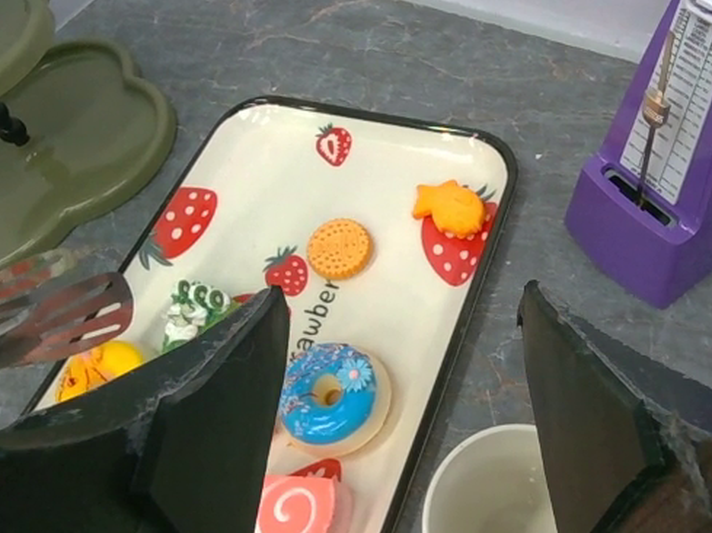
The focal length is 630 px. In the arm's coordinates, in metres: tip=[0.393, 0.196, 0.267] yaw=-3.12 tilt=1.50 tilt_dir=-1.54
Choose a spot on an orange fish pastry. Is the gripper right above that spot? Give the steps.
Orange fish pastry: at (453, 206)
Spot straight below the gripper: (460, 471)
Error right in the image ≈ -0.002 m
Error up in the image ≈ 0.200 m
Image right, in the arm's axes = (cos(yaw), sin(yaw)) = (cos(-3.12), sin(-3.12)) = (-1.000, -0.022)
Image up, in the arm's axes = (-sin(yaw), cos(yaw)) = (0.022, -1.000)
Move = error right × image right + error up × image up = -0.002 × (-1.000, -0.022) + 0.200 × (0.022, -1.000) = (0.006, -0.200) m
New position = tip + move = (0.393, 0.196) + (0.006, -0.200) = (0.399, -0.004) m
Distance to move = √(0.006² + (-0.200)²) = 0.200 m
Lined up (within 0.02 m)? 0.200 ≥ 0.02, so no
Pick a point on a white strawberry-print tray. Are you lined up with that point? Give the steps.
White strawberry-print tray: at (299, 165)
Spot straight below the gripper: (460, 471)
Error right in the image ≈ -0.127 m
Error up in the image ≈ 0.270 m
Image right, in the arm's axes = (cos(yaw), sin(yaw)) = (cos(-3.12), sin(-3.12)) = (-1.000, -0.022)
Image up, in the arm's axes = (-sin(yaw), cos(yaw)) = (0.022, -1.000)
Move = error right × image right + error up × image up = -0.127 × (-1.000, -0.022) + 0.270 × (0.022, -1.000) = (0.133, -0.267) m
New position = tip + move = (0.393, 0.196) + (0.133, -0.267) = (0.526, -0.071) m
Distance to move = √(0.133² + (-0.267)²) = 0.298 m
Lined up (within 0.02 m)? 0.298 ≥ 0.02, so no
